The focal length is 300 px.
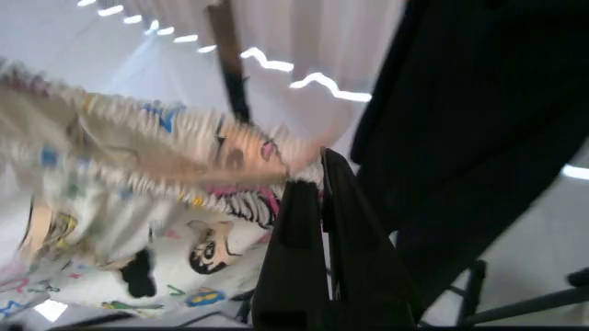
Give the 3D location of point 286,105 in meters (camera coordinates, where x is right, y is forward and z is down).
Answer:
(-0.028, 1.387, -0.282)

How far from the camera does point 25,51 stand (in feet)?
5.16

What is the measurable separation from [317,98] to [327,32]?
0.29m

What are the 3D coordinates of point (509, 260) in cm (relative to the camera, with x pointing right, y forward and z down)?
(71.7, 97.1, 31.5)

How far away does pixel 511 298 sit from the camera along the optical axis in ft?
2.98

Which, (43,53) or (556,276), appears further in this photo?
(43,53)

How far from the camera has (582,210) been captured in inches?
41.46

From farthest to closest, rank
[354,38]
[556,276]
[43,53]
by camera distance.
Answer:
[43,53] → [354,38] → [556,276]

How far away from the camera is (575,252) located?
979 mm

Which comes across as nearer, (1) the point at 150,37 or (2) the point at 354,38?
(2) the point at 354,38

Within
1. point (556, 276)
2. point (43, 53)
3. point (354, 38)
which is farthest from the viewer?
point (43, 53)

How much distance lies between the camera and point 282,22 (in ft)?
4.61

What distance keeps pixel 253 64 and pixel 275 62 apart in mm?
114

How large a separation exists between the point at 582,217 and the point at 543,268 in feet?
0.89

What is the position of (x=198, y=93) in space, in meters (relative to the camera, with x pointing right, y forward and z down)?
(-0.453, 1.423, -0.348)

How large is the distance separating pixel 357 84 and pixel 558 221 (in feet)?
3.11

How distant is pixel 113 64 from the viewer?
1.52 meters

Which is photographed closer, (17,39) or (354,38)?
(354,38)

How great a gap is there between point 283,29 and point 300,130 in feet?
1.70

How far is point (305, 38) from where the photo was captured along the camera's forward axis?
4.479 feet

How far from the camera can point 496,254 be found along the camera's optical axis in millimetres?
989

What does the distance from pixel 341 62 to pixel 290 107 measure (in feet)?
1.08

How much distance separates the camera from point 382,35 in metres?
1.20
